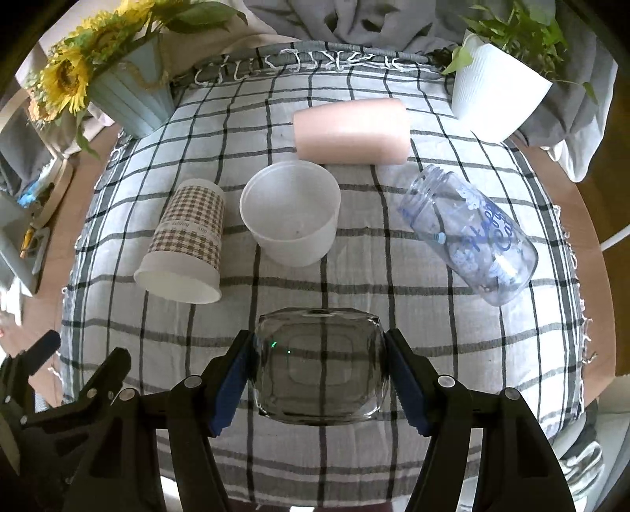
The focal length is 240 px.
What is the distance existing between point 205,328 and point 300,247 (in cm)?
11.2

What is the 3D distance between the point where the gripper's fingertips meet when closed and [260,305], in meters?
0.082

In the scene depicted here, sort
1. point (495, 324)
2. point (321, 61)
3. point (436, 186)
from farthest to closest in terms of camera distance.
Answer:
point (321, 61), point (495, 324), point (436, 186)

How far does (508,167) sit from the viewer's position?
0.798 feet

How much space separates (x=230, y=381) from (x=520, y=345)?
0.256 metres

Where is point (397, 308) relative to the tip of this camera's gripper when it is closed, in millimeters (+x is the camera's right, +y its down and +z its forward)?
(64, -5, 62)

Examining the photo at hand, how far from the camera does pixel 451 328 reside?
0.184 m

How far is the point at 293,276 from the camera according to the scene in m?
0.202

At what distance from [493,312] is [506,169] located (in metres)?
0.214

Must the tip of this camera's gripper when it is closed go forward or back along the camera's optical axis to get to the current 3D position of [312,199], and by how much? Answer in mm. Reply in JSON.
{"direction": "forward", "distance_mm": 37}

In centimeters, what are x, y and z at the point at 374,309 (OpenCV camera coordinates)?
(4.5, 3.2, 19.1)

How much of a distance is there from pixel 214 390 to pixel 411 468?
188mm

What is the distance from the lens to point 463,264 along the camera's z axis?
16.3 cm

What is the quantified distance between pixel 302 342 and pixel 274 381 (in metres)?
0.020

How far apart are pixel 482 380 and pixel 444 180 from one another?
176 mm

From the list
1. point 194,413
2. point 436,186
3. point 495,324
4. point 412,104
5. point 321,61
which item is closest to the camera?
point 194,413

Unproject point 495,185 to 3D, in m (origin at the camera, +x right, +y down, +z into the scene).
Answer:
(0.224, -0.107, 0.232)

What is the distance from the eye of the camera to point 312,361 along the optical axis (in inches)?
3.62

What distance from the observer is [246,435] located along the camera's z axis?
0.160 meters

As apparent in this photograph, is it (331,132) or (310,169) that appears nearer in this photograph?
(310,169)

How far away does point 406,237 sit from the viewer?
21.1 cm

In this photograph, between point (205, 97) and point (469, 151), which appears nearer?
point (469, 151)

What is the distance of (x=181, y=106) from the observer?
0.305m

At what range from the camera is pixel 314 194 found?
0.164 meters

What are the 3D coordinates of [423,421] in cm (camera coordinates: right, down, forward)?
(3.3, 4.8, 6.1)

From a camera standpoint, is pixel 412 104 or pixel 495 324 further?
pixel 412 104

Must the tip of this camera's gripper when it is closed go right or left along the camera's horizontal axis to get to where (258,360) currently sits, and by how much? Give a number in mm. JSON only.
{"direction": "left", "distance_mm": 26}
